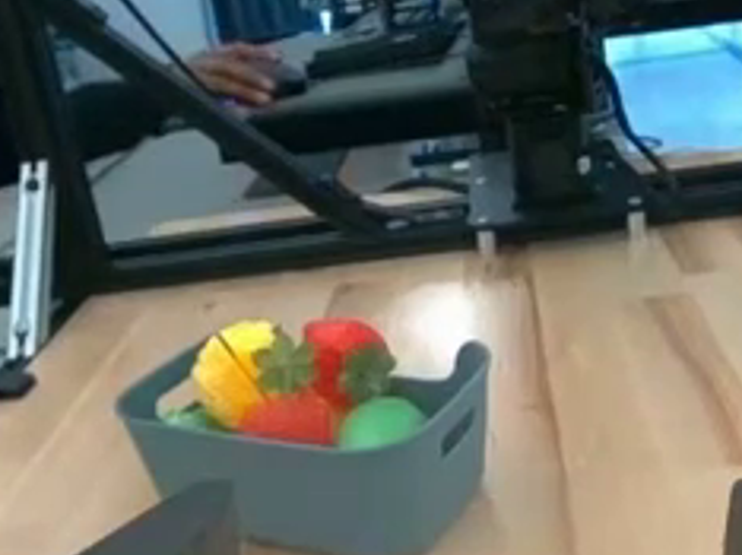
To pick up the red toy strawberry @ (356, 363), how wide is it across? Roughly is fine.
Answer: around 3cm
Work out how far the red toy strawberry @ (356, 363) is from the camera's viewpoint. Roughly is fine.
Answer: around 44cm
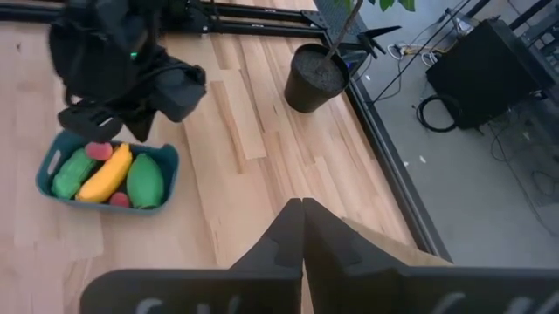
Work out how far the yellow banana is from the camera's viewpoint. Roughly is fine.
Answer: around 37cm
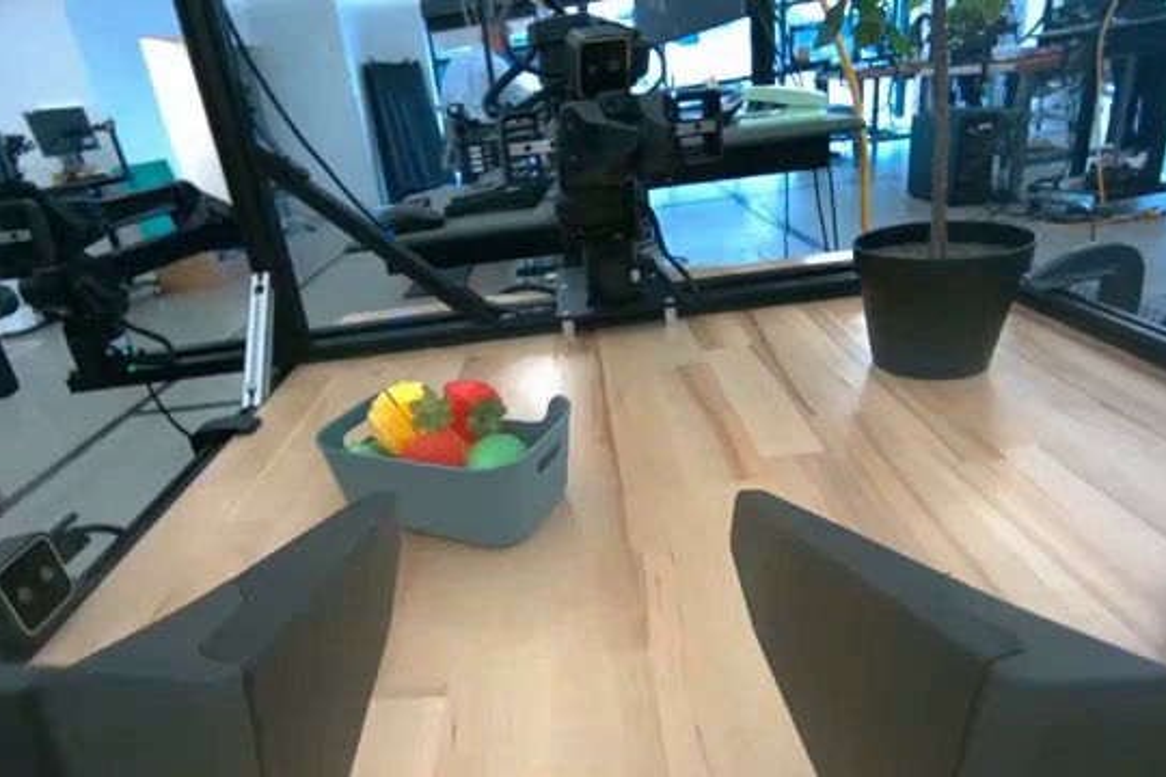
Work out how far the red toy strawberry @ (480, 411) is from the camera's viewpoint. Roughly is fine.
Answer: around 44cm
